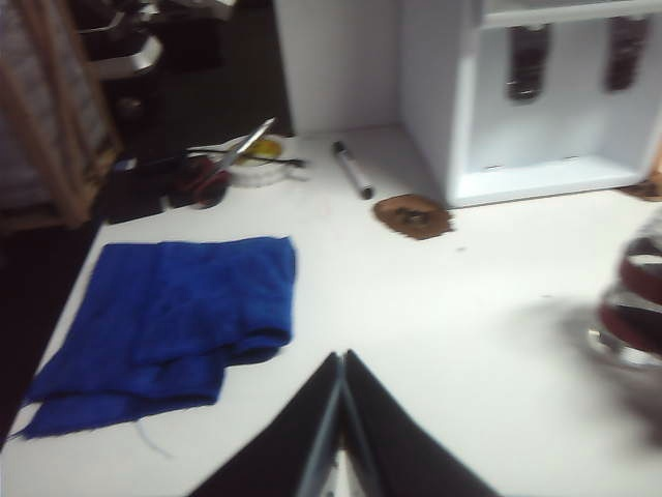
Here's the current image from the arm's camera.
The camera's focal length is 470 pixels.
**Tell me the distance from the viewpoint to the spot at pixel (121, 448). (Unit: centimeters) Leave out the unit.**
37.9

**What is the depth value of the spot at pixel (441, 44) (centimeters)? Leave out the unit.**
53.7

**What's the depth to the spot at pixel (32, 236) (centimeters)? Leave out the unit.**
223.3

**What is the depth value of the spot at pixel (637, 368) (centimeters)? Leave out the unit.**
39.3

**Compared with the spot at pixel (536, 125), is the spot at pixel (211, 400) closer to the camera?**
yes

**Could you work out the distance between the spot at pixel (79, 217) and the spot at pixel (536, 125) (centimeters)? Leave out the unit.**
227.3

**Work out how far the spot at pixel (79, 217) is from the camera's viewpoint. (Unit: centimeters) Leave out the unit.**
228.1

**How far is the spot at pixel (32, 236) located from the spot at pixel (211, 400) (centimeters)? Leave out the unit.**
227.7

